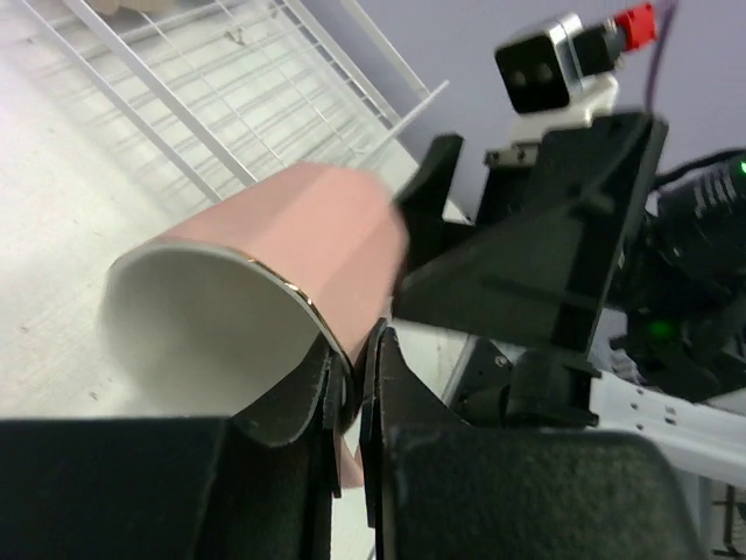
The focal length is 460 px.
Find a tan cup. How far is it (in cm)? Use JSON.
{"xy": [216, 306], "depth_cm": 16.2}
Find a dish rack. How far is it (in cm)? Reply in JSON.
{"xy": [208, 93], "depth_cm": 46.2}
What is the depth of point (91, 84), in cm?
39.4
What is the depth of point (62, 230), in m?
0.34
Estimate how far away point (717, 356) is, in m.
0.27
